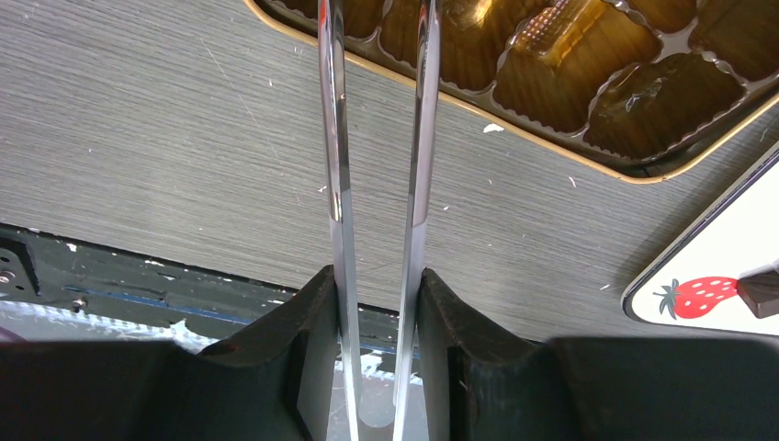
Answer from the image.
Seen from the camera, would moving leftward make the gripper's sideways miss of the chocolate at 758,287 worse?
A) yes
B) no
A

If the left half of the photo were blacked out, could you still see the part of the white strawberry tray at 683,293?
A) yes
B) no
A

